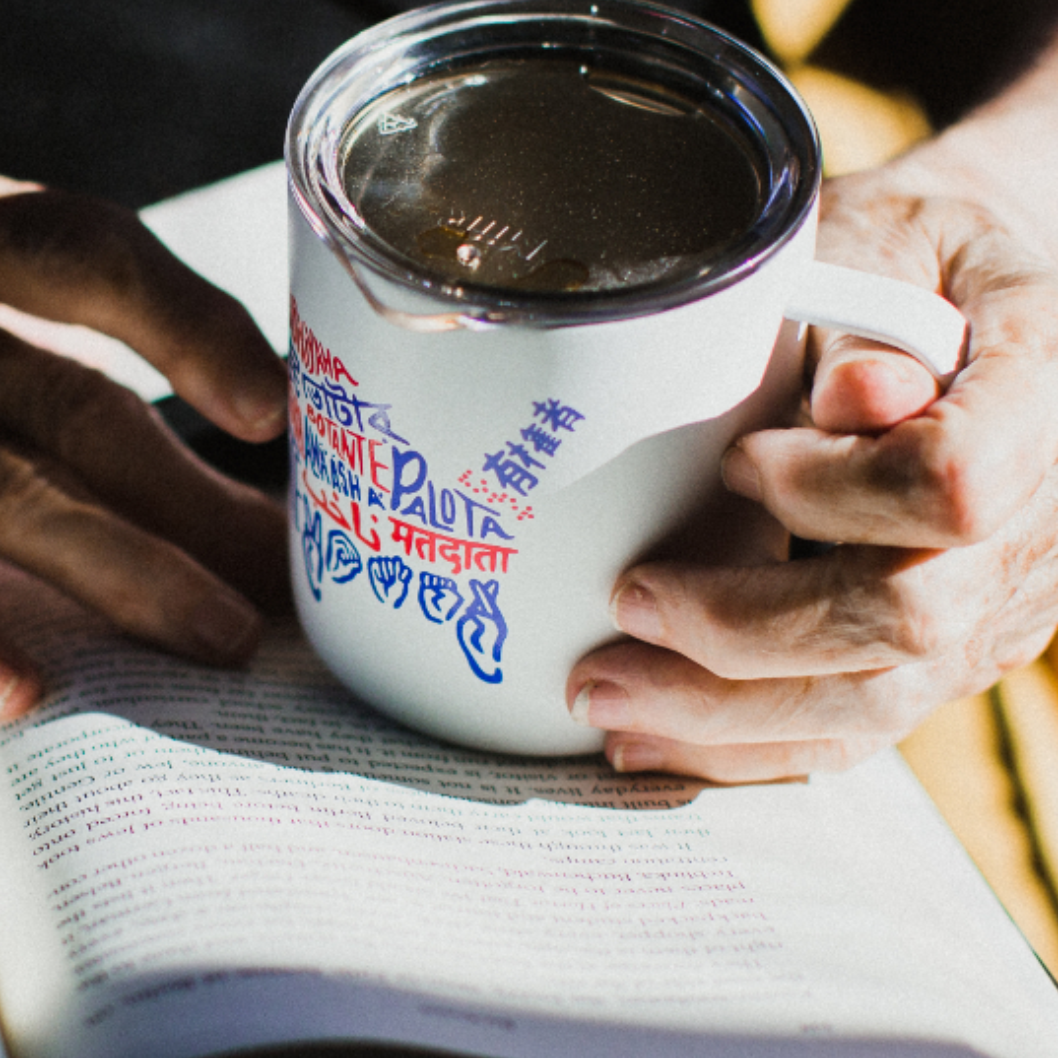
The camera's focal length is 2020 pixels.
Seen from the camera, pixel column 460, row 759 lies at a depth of 36 cm.
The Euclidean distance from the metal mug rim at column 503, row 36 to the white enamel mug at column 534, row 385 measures 7 cm.
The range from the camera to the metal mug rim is 33 cm.
